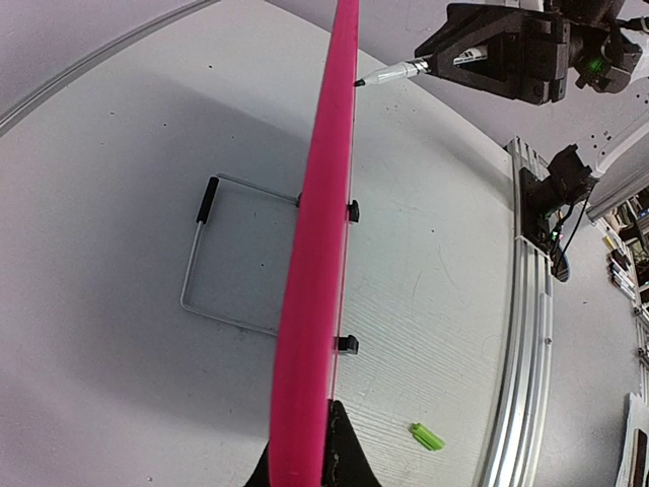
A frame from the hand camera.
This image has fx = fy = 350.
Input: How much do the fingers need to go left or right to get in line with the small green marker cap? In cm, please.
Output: 11.9 centimeters right
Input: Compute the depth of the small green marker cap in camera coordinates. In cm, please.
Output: 30.1 centimeters
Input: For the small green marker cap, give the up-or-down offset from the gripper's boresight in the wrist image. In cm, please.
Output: 23.4 centimeters down
